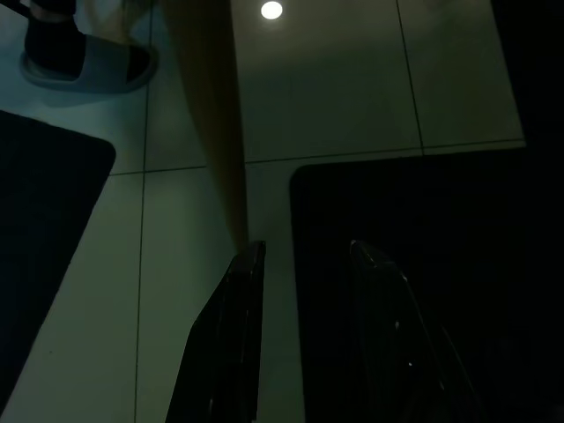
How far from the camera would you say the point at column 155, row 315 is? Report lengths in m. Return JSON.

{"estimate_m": 0.609}

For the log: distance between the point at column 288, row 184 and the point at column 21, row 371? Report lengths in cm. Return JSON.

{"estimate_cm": 55.8}

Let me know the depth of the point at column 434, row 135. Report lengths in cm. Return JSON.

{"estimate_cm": 67.5}

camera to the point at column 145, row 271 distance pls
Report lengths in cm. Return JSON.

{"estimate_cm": 63.0}

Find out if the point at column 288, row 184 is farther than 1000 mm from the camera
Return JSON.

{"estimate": false}

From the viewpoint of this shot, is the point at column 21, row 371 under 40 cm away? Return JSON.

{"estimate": false}

